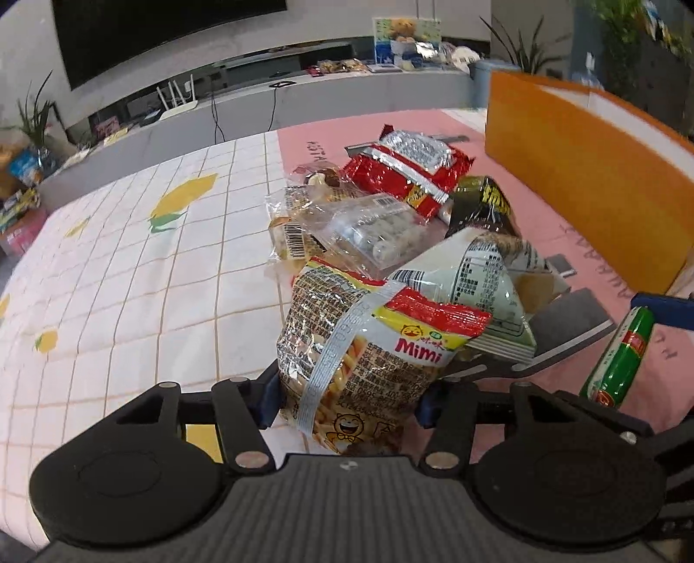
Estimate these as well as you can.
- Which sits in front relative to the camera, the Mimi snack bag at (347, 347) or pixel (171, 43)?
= Mimi snack bag at (347, 347)
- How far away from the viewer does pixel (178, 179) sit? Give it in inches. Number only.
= 15.8
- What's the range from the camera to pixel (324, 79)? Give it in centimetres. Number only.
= 121.7
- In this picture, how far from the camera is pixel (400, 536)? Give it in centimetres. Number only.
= 4.3
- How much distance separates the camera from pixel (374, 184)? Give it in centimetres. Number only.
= 28.5
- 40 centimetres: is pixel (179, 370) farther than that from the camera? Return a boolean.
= false
